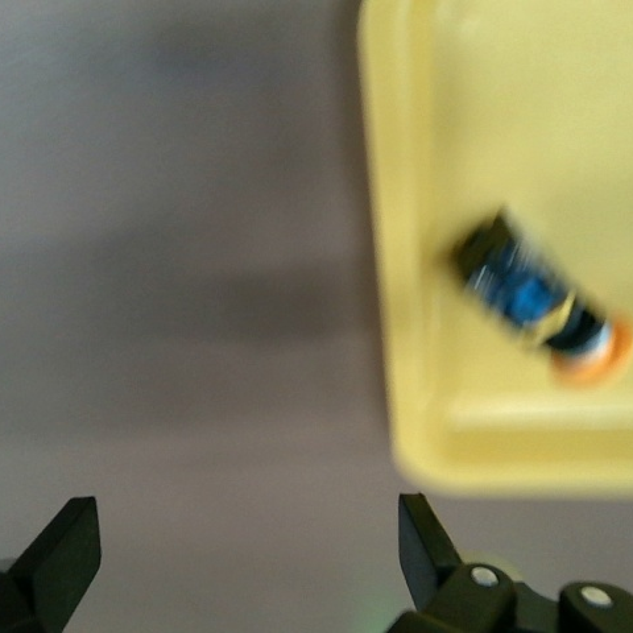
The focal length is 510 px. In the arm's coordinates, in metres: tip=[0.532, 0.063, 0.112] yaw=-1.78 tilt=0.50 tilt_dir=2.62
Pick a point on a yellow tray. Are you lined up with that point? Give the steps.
Yellow tray: pixel (557, 108)
Where the gripper would land: (296, 308)
Error right in the picture ≈ 0.101 m
Error up in the picture ≈ 0.099 m
Picture right, in the arm's axes = (cos(yaw), sin(yaw)) = (cos(-1.78), sin(-1.78)) = (-0.208, -0.978)
Picture up, in the arm's axes = (-sin(yaw), cos(yaw)) = (0.978, -0.208)
Move = error right × picture right + error up × picture up = 0.101 × (-0.208, -0.978) + 0.099 × (0.978, -0.208) = (0.076, -0.119) m
Target = tip + move = (0.532, 0.063) + (0.076, -0.119) = (0.608, -0.056) m
Length of the move = √(0.076² + (-0.119)²) = 0.141 m
Lined up (within 0.02 m)? 0.141 ≥ 0.02, so no
